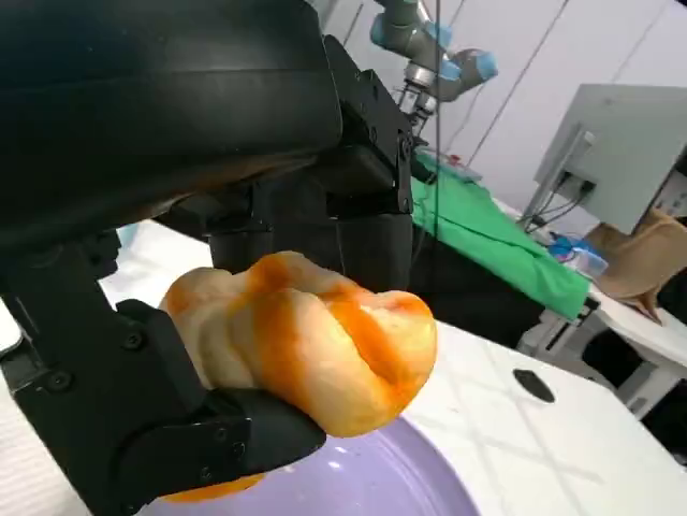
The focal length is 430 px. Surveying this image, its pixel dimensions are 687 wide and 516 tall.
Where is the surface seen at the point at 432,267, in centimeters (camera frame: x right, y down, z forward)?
(14.7, 1.3, 75.2)

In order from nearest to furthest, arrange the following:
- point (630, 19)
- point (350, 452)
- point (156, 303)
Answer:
point (350, 452) → point (156, 303) → point (630, 19)

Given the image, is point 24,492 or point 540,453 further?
point 540,453

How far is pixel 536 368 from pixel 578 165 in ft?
2.904

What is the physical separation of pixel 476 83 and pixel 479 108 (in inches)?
28.89

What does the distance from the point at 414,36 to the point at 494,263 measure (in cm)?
60.3

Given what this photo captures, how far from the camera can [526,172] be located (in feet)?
6.579

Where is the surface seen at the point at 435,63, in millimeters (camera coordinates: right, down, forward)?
(214, -488, 1046)

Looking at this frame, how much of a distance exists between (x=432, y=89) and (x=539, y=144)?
3.529ft

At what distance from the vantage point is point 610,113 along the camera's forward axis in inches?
46.04

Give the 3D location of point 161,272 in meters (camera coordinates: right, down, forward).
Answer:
(-0.179, 0.012, 0.402)

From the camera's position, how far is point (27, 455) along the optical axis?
20.9cm

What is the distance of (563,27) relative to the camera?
1753 millimetres

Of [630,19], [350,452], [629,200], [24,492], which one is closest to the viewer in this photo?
[24,492]

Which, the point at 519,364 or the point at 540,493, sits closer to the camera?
the point at 540,493

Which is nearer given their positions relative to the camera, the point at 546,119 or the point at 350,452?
the point at 350,452

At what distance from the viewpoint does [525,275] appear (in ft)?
2.499

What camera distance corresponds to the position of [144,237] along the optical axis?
1.470 ft

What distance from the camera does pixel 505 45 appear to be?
179.7 centimetres

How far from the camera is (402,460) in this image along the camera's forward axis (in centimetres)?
29.9

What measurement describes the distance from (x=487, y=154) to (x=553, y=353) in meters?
1.347

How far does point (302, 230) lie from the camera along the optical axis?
0.719 metres

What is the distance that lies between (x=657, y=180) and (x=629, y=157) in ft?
0.405
